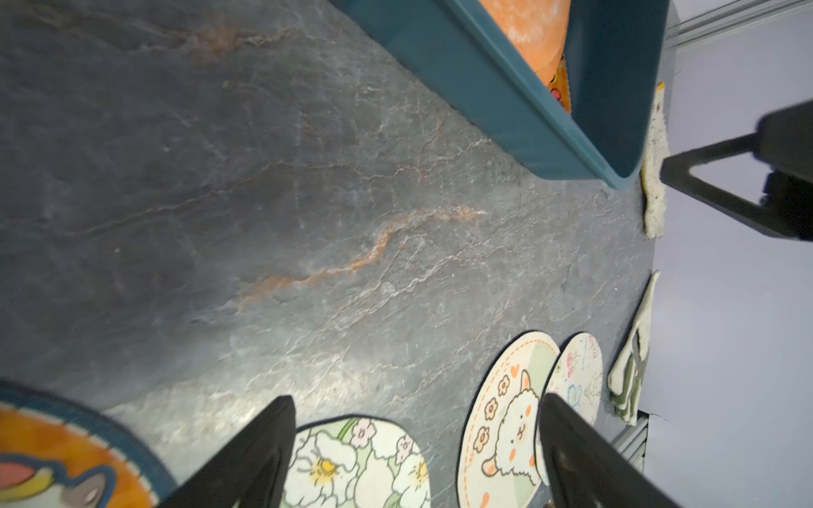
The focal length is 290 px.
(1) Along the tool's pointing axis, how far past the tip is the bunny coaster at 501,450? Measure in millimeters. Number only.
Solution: 94
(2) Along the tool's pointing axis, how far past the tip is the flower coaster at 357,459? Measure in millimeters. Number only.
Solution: 38
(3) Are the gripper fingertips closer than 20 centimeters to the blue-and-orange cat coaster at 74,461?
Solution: yes
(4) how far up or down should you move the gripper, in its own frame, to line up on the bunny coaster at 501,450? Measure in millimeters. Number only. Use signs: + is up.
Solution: -185
